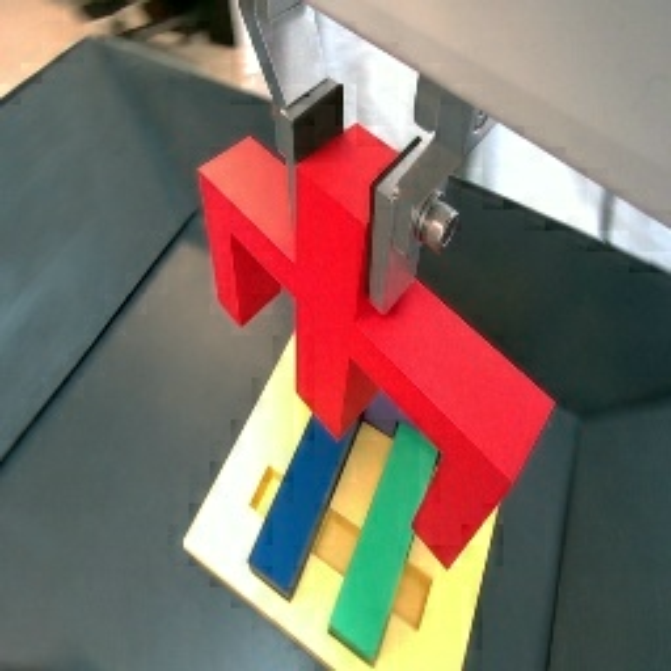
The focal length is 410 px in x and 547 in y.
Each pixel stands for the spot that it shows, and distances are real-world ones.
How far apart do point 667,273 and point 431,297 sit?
0.962ft

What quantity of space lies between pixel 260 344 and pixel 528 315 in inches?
11.64

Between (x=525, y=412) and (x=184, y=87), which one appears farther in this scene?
(x=184, y=87)

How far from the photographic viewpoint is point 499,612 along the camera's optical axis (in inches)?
14.47

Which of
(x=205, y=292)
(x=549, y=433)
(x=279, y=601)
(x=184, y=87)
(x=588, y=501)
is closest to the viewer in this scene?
(x=279, y=601)

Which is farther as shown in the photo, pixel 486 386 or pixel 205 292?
pixel 205 292

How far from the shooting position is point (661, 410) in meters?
0.387

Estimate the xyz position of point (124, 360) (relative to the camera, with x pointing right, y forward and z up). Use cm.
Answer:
(-24.1, 48.2, -2.2)

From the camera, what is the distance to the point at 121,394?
463 millimetres

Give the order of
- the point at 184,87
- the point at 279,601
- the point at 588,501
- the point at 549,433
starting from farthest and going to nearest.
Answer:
the point at 184,87, the point at 549,433, the point at 588,501, the point at 279,601

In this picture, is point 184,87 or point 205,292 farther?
point 205,292

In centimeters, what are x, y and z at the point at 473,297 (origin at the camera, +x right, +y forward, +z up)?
(15.5, 43.6, 3.0)

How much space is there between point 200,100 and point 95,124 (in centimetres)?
14.4

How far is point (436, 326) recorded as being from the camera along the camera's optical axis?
0.492ft

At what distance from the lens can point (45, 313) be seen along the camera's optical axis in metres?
0.459

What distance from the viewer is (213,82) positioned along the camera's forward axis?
1.487ft

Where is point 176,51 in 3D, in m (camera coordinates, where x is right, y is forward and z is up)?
(-0.227, 0.609, 0.321)

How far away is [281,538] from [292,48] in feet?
0.884

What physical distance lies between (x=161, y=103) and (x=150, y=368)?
24.9 cm

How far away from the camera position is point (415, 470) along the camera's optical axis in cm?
34.2

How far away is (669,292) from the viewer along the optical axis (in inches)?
13.08

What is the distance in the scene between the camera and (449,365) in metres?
0.142

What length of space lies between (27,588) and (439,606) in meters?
0.371
